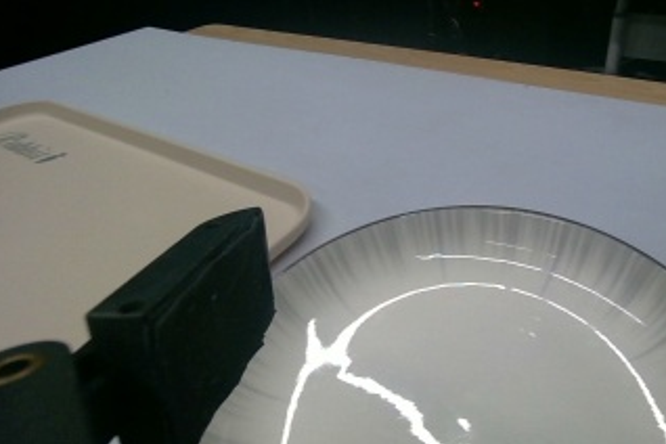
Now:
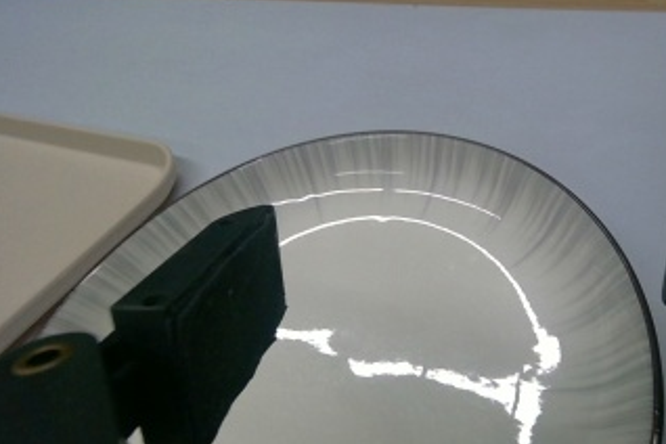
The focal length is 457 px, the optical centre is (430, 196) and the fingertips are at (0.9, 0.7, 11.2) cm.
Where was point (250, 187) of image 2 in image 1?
[386, 241]
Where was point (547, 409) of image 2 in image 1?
out of view
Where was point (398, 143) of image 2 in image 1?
[526, 221]
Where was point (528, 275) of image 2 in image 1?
[652, 370]
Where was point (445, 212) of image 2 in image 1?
[565, 293]
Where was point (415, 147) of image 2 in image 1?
[542, 228]
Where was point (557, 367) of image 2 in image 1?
out of view
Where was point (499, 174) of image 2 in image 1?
[625, 267]
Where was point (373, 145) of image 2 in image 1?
[502, 220]
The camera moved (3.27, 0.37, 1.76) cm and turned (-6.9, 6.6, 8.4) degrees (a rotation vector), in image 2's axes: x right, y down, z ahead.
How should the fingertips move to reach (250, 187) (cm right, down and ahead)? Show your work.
Same point in image 1: (386, 241)
Lens distortion: small
Without the rotation = (386, 241) rotated by (6.9, -6.6, -8.4) degrees = (336, 196)
Shift in x = 336 - 250 = 86 px
Pixels from centre = 336 - 430 = -94 px
Depth = (focal length * move right - pixels from centre * move ahead) / shift = (457 * 3.27 - (-94) * 1.76) / 86 = (1494.39 - (-165.44)) / 86 = 1659.83 / 86 = 19.3 cm
Right of the camera = (x - centre x) * depth / focal length = (250 - 430) * 19.3 / 457 = -7.6 cm
Down from the camera = (y - centre y) * depth / focal length = (187 - 196) * 19.3 / 457 = -0.4 cm
From the fingertips = (right, down, depth) - fingertips = (-7.6, -0.4, 19.3) - (0.9, 0.7, 11.2) = (-8.5, -1.1, 8.1) cm
Would the fingertips close on that exact spot? no
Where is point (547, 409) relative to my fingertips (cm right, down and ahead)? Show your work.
Same point in image 1: out of view, so can't triangulate
Estimated depth: about 13.4 cm
Right of the camera = (x - centre x) * depth / focal length = (547 - 430) * 13.4 / 457 = 3.4 cm
Down from the camera = (y - centre y) * depth / focal length = (409 - 196) * 13.4 / 457 = 6.2 cm
From the fingertips = (right, down, depth) - fingertips = (3.4, 6.2, 13.4) - (0.9, 0.7, 11.2) = (2.5, 5.5, 2.2) cm
Would the fingertips close on that exact spot? no
